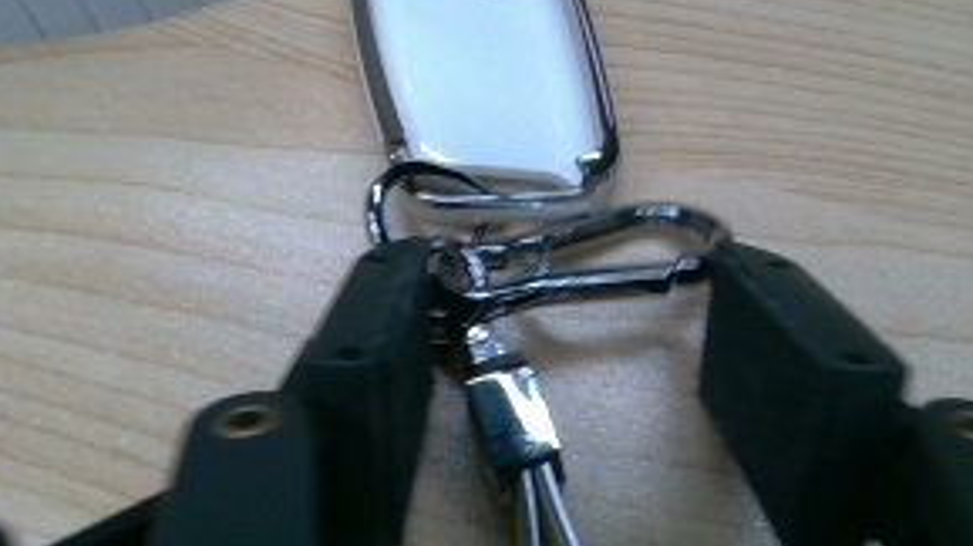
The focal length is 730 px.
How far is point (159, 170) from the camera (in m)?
0.13
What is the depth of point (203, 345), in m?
0.11
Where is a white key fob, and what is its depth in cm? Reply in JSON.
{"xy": [483, 75], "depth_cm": 12.5}
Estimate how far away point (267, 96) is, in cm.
13.6
